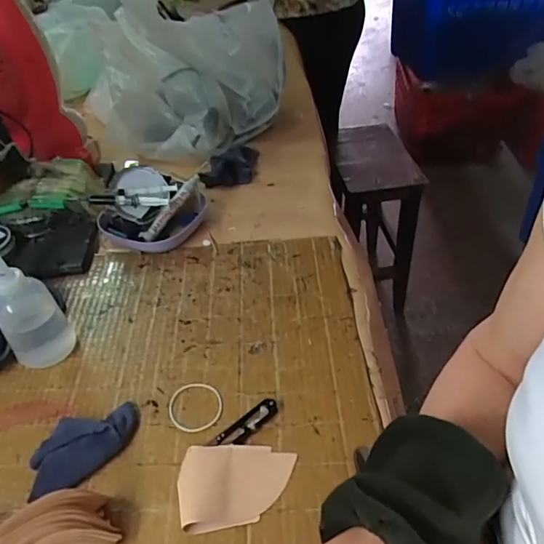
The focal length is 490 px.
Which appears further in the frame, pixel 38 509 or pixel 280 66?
pixel 280 66

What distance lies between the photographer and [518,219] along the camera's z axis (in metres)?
1.947

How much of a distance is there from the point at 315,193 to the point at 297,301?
0.756 feet

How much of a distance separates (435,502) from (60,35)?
1146 millimetres

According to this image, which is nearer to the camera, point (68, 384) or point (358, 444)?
point (358, 444)

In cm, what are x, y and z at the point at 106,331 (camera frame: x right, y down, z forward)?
(-20.0, 7.2, 59.6)

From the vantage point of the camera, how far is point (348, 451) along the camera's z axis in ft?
1.546

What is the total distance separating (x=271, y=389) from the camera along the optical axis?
52.5cm

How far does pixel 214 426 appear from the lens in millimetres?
496

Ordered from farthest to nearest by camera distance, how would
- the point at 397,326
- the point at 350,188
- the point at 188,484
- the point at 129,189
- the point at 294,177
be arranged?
the point at 397,326
the point at 350,188
the point at 294,177
the point at 129,189
the point at 188,484

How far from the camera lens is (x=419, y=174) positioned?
1.329 m

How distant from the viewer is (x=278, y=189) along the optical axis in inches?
31.23

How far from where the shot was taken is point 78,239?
0.747 meters

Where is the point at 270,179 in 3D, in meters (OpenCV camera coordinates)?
(-0.002, -0.153, 0.812)

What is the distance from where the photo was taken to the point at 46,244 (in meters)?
0.723

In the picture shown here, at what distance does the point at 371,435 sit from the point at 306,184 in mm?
430

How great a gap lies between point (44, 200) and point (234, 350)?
14.38 inches

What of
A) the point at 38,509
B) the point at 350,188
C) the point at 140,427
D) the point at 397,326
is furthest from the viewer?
the point at 397,326

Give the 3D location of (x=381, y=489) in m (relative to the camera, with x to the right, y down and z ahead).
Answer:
(0.069, 0.137, 0.310)

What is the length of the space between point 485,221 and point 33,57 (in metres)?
1.699

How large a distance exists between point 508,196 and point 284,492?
6.121 feet

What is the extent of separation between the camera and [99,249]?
71.5cm

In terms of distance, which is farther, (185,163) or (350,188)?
(350,188)
